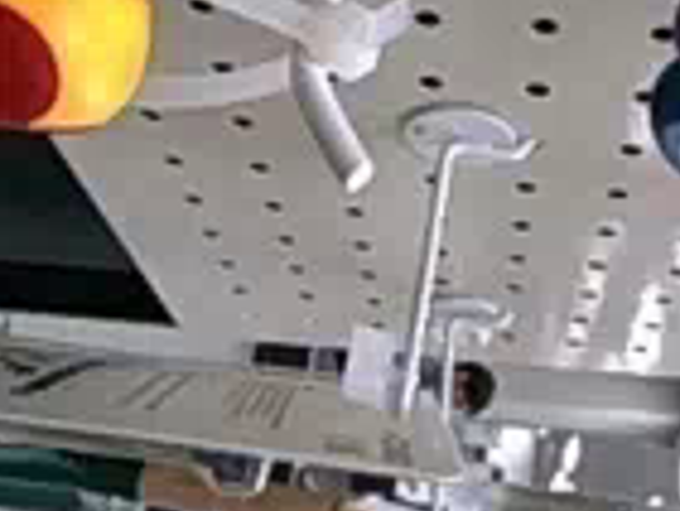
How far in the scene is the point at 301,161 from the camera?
0.342 metres

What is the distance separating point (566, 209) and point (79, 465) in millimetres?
216

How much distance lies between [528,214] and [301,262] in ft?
0.340

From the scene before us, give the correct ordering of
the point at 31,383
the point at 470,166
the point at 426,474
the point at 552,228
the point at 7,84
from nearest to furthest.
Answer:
the point at 7,84 → the point at 426,474 → the point at 31,383 → the point at 470,166 → the point at 552,228

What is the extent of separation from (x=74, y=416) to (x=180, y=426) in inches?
0.87

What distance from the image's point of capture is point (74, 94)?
0.400 feet

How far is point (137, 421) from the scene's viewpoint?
0.747 ft

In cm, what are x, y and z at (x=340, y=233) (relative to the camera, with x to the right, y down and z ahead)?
(0.1, -0.9, 39.1)

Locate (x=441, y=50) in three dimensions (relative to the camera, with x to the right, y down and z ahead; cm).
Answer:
(2.7, -5.4, 27.2)

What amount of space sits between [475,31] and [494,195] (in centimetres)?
9.2

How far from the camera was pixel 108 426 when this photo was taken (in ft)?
0.728

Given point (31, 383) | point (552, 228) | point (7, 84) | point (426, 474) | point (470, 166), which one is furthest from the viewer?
point (552, 228)

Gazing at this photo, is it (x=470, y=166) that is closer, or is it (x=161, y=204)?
(x=470, y=166)

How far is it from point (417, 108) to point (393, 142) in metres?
0.023

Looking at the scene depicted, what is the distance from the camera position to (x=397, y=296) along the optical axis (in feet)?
1.438

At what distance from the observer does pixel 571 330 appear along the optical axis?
45.0cm

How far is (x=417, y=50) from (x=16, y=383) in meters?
0.130

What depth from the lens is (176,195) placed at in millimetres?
378

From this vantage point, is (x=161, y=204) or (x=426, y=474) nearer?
(x=426, y=474)

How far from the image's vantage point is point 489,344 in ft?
1.575

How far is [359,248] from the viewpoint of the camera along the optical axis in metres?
0.398

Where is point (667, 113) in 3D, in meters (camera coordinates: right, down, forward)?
(0.039, -0.017, 0.122)
